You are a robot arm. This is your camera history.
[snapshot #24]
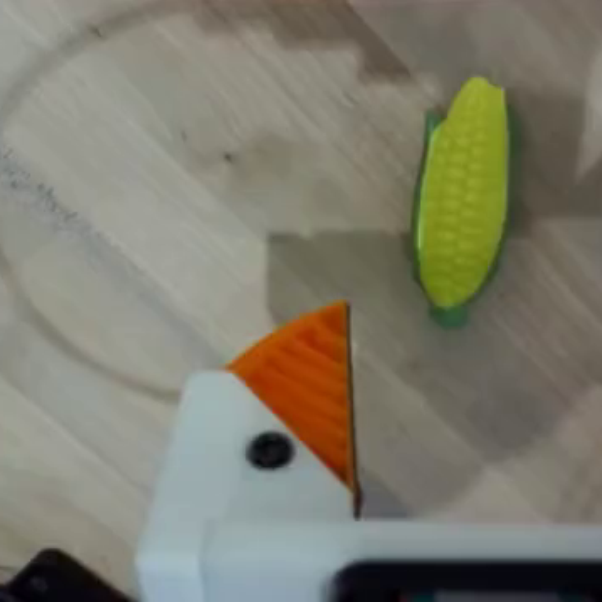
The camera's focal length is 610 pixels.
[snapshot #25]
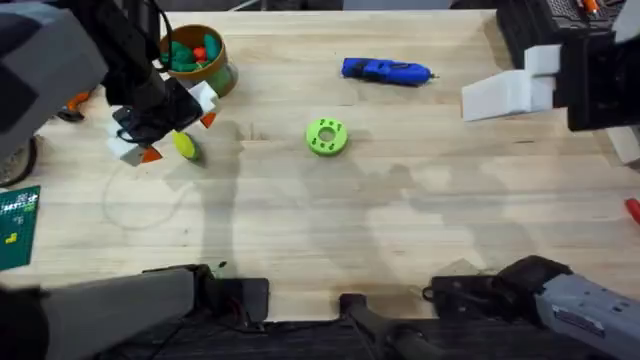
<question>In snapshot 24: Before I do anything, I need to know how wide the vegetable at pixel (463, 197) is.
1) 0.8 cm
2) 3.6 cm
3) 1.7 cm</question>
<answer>2)</answer>
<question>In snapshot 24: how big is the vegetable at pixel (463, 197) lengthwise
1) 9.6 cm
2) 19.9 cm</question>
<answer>1)</answer>
